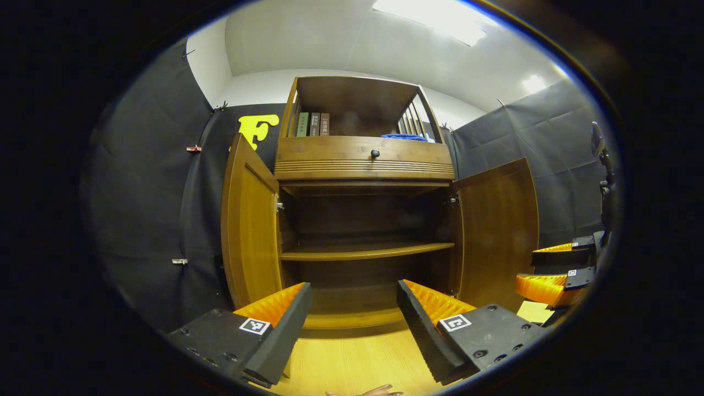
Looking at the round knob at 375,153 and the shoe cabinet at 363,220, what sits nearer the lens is the round knob.
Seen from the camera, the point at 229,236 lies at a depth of 18.3cm.
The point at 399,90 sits 70.9cm from the camera.
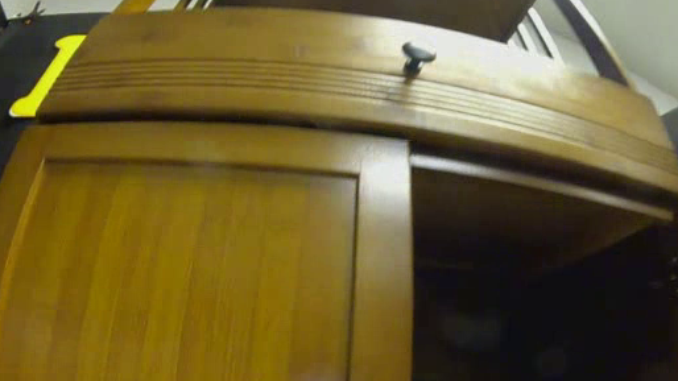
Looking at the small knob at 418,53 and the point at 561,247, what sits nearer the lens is the small knob at 418,53.
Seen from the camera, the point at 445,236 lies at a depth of 44.0cm.
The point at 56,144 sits 24.8cm from the camera.
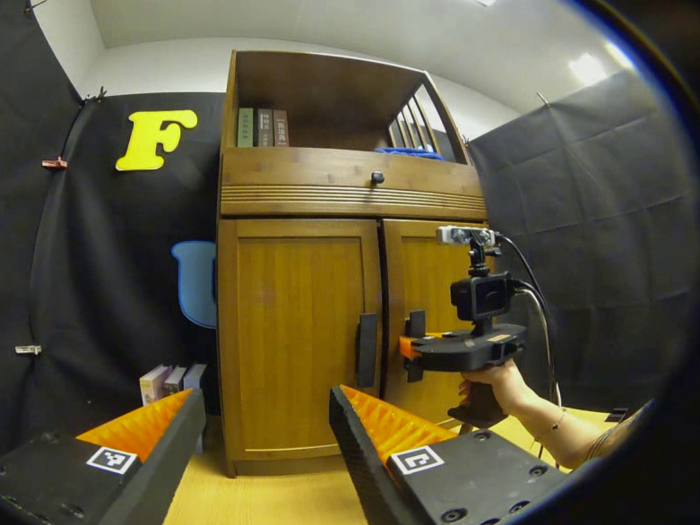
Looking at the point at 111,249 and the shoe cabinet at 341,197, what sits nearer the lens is the shoe cabinet at 341,197.
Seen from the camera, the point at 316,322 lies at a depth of 48.1cm.
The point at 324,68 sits 69.2cm from the camera.
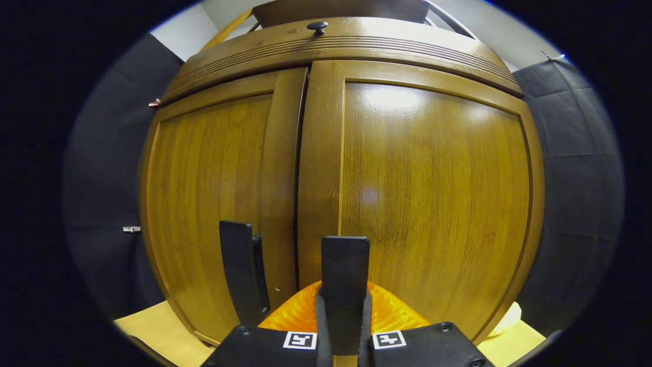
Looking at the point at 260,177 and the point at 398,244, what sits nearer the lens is the point at 398,244.
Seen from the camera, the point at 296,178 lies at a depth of 15.7cm.
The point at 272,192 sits 16.1cm from the camera.
